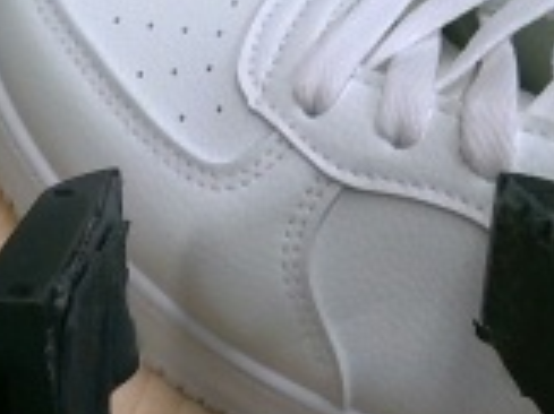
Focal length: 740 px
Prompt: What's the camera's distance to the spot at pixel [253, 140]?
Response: 13.6 cm

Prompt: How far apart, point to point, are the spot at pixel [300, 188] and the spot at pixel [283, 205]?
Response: 0.4 cm

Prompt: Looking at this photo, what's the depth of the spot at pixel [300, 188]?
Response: 13.3 cm

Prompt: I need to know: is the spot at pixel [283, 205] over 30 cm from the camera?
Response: nope

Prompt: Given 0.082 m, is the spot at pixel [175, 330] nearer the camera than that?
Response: nope

